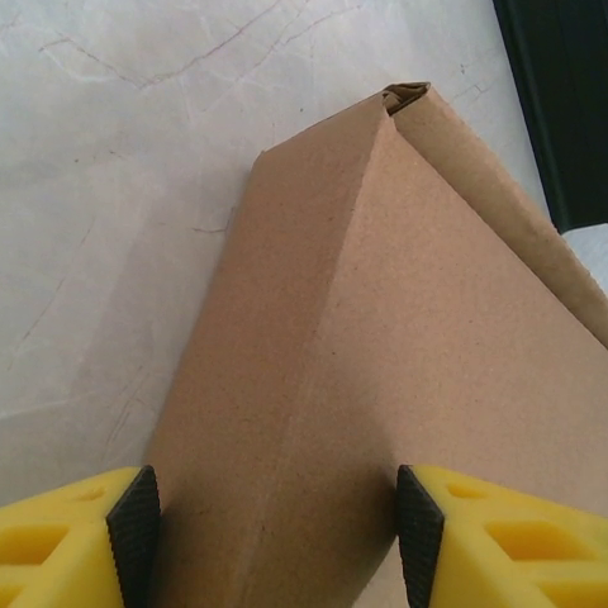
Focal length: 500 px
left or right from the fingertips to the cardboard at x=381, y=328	right
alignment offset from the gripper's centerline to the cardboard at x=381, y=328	right 2.0 centimeters / up 2.8 centimeters
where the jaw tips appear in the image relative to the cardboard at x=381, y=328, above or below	below
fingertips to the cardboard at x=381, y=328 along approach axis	1.2 centimeters
